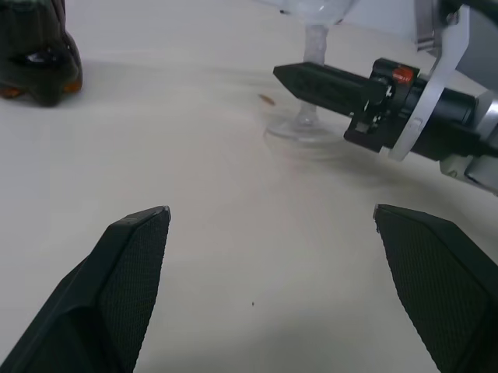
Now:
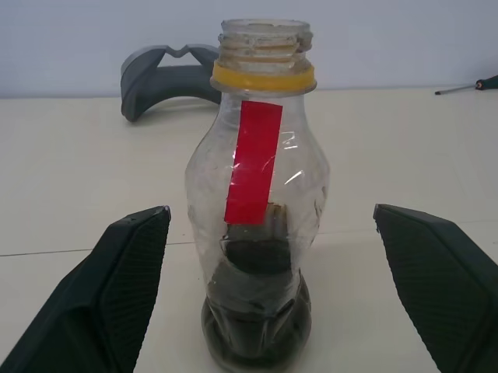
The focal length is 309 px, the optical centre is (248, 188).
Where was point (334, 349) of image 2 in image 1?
[97, 101]
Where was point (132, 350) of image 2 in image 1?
on the gripper
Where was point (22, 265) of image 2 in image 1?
out of view
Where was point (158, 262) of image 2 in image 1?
on the gripper
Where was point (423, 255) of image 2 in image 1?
on the gripper
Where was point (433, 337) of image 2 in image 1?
on the gripper
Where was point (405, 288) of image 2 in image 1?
on the gripper
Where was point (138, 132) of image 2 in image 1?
out of view
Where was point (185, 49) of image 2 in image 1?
out of view
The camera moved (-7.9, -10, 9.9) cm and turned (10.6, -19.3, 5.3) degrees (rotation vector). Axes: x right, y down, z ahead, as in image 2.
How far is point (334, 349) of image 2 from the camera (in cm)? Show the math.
Match in image 1: (97, 101)
Lens distortion: small
Corrected for the turn = (97, 101) rotated by (-10.6, 19.3, -5.3) degrees = (210, 174)
Shift in y = 174 − 349 = -175 px
Pixels from centre = 174 − 188 = -14 px
Depth = (focal length × move down − pixels from centre × move ahead) / shift = (309 × (-10) − (-14) × 9.9) / (-175) = (-3090 − (-138.6)) / (-175) = -2951.4 / (-175) = 16.9 cm
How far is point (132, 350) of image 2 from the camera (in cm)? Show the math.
Match in image 1: it moves with the camera, so can't triangulate
Depth ≈ 7.0 cm
